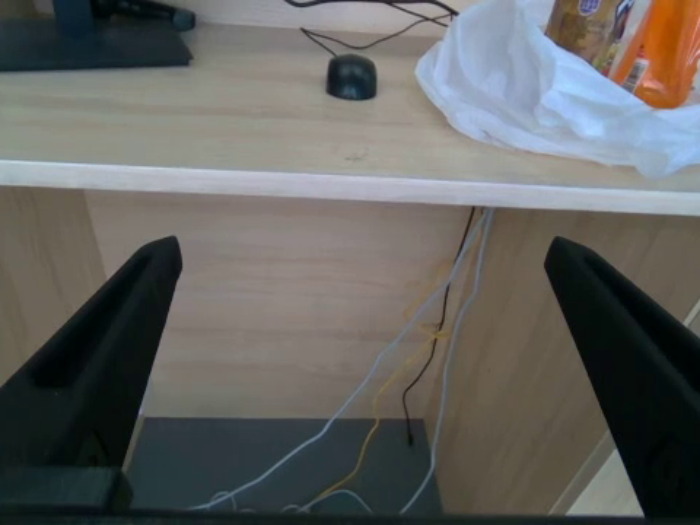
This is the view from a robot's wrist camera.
From the camera's point of view, which is nearer: the surface at (203,422) or the shopping bag at (566,95)?
the shopping bag at (566,95)
Depth estimate for the surface at (636,94), please. Answer in centimeters.
46.5 cm
Relative to the camera, is the surface at (446,468) nearer than the surface at (519,454)?
no
Is the surface at (267,220) less than 100 cm out from the lens?
yes
For this image, determine the depth of the surface at (414,236). Answer in centimeters.
89.9 cm
